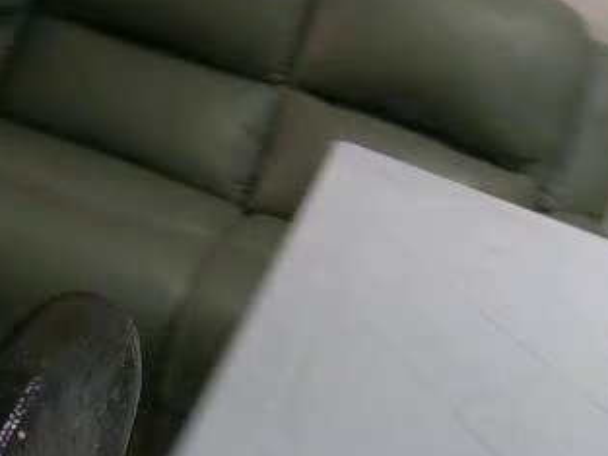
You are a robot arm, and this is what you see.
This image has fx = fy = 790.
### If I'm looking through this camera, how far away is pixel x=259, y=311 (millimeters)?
It's roughly 374 mm from the lens.

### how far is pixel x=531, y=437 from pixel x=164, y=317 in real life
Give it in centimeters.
It's about 70.4 cm.

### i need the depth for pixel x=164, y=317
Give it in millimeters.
Estimated at 994 mm.

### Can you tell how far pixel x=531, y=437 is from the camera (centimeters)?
I'd estimate 34.8 cm.

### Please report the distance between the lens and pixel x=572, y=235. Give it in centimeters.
Roughly 74.6 cm from the viewpoint.

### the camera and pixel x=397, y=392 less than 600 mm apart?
Yep.

